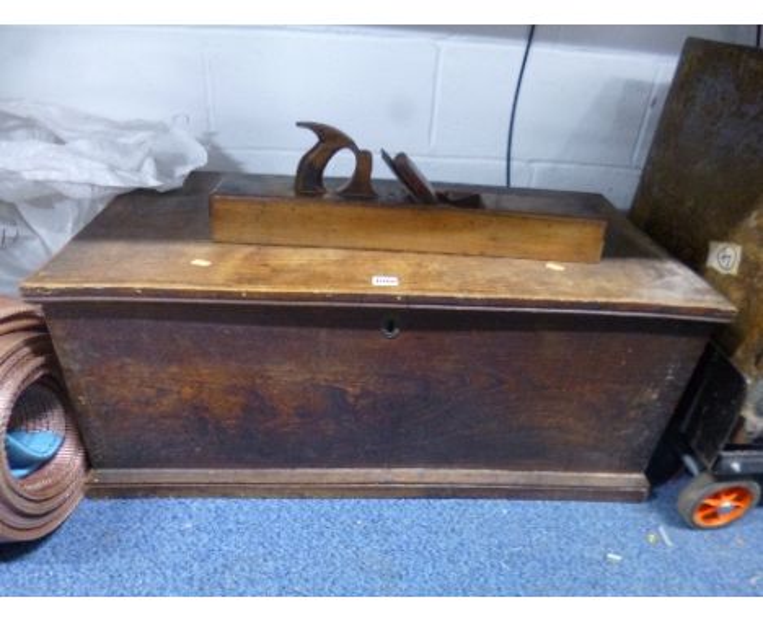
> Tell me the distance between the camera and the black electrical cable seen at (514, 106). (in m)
1.60 meters
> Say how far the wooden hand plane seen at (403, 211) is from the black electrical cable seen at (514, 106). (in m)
0.47 meters
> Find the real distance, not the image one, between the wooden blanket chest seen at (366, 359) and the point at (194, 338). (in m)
0.25 meters
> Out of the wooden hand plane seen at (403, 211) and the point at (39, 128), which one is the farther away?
the point at (39, 128)
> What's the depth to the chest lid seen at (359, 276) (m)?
1.21 meters
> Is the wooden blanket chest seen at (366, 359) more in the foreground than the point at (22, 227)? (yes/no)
yes
